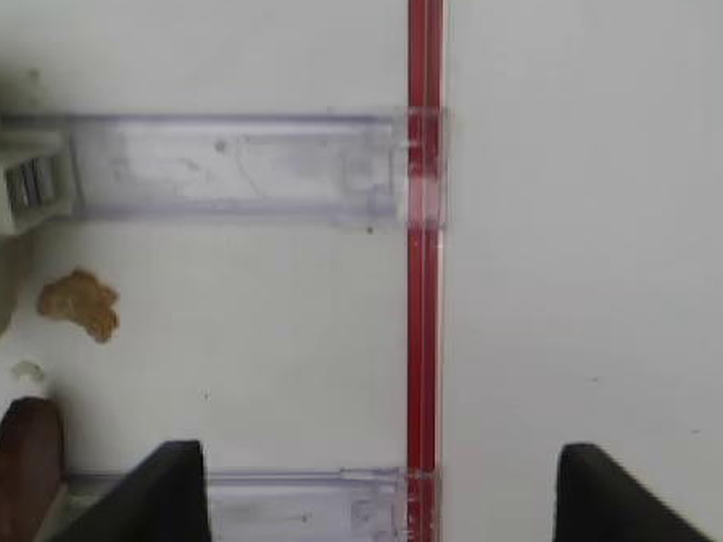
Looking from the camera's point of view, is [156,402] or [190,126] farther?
[156,402]

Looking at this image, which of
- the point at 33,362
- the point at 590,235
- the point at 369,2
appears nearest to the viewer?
the point at 369,2

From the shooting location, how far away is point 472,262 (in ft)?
0.846

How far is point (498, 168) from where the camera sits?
24.7 centimetres

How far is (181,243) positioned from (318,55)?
0.246ft

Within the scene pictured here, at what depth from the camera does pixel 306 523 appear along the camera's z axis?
0.292 m

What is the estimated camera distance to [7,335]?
271mm

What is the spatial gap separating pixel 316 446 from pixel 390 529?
0.044 m

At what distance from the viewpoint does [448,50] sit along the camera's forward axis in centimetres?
23.7

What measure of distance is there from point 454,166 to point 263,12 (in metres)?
0.074

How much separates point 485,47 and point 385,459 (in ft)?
0.477

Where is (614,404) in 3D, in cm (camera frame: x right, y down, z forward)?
(8.9, 4.7, 27.3)

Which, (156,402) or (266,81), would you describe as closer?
(266,81)

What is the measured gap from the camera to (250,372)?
27.3cm

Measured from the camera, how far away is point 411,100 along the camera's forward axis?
241mm

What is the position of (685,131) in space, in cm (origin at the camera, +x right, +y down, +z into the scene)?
(10.0, -4.3, 24.2)

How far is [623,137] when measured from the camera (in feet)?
0.798

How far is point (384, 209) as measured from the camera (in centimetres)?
25.3

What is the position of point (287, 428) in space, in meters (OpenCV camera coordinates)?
(-0.026, 0.056, 0.279)

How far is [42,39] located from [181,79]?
41mm

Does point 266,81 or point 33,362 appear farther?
point 33,362

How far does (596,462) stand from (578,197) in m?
0.156

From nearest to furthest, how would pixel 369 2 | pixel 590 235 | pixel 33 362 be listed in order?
pixel 369 2
pixel 590 235
pixel 33 362
